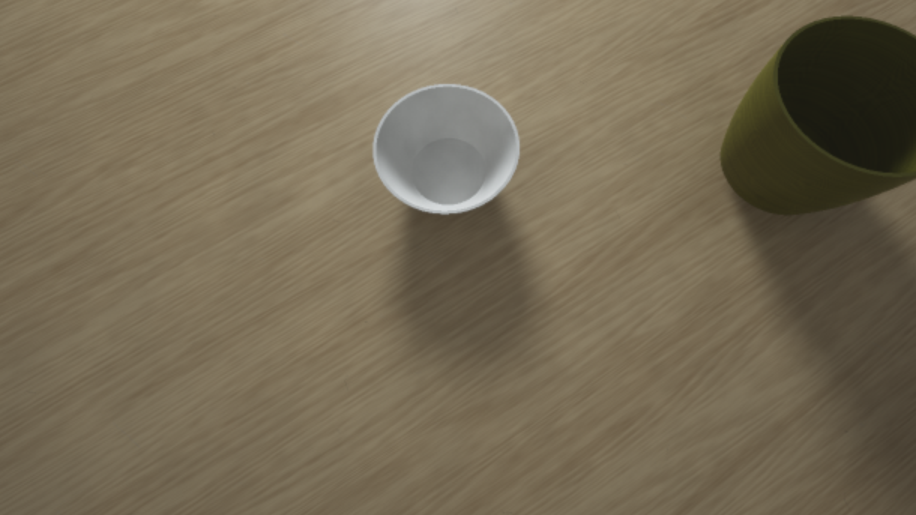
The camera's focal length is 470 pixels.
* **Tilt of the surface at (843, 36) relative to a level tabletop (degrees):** 88 degrees
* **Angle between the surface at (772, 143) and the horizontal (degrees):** 87 degrees
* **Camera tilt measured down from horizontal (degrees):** 73 degrees
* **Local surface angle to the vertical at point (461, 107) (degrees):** 28 degrees
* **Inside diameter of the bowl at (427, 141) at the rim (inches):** 4.3 inches
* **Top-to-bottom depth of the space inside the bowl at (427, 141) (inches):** 1.6 inches
